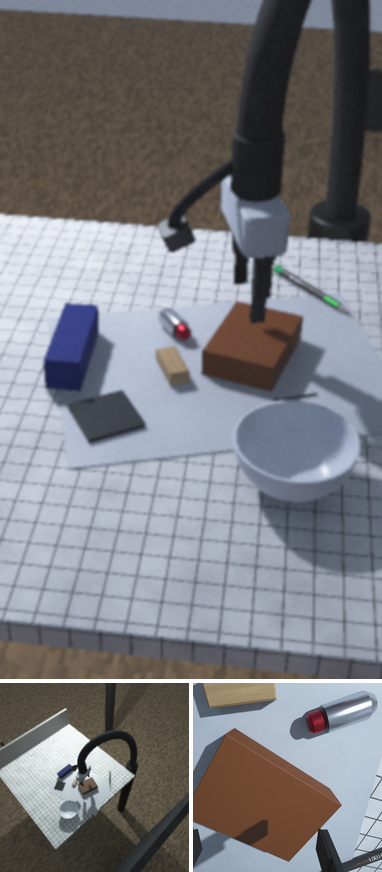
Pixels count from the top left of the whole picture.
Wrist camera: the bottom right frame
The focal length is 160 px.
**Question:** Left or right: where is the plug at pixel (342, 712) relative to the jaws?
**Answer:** right

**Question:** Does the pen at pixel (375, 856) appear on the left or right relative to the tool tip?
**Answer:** right

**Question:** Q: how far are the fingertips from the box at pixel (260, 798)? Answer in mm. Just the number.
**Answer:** 44

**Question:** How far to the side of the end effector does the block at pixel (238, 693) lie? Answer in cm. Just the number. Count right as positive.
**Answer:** -1.7

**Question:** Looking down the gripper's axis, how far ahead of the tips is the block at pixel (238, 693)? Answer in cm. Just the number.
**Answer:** 5.7

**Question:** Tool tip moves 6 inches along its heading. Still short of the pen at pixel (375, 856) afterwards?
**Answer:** no

